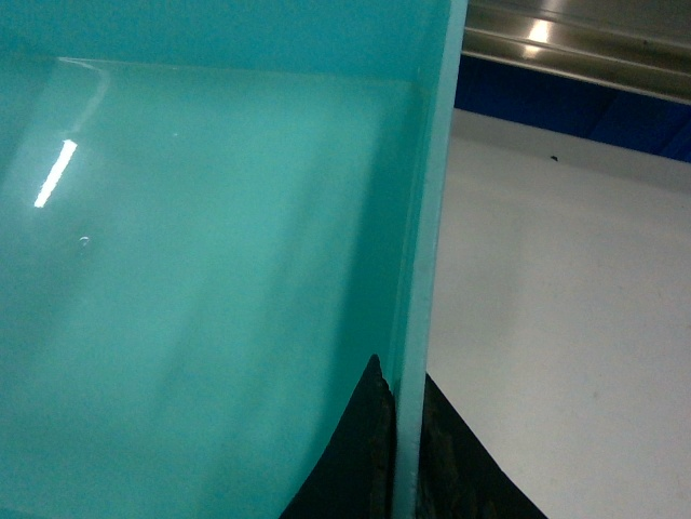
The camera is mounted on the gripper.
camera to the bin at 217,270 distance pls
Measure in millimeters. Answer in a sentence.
From where the picture was taken, the bin at 217,270 is about 190 millimeters away.

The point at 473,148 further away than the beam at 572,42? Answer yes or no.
Yes.

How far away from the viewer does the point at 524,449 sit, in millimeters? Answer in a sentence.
The distance between the lens and the point at 524,449 is 248 millimeters.

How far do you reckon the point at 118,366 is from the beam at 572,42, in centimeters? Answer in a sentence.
The real-world distance between the point at 118,366 and the beam at 572,42 is approximately 33.3 centimeters.

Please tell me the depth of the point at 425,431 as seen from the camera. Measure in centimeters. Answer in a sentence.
The point at 425,431 appears at a camera distance of 7.4 centimeters.

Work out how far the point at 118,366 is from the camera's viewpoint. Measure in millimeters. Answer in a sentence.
Relative to the camera, the point at 118,366 sits at a depth of 183 millimeters.

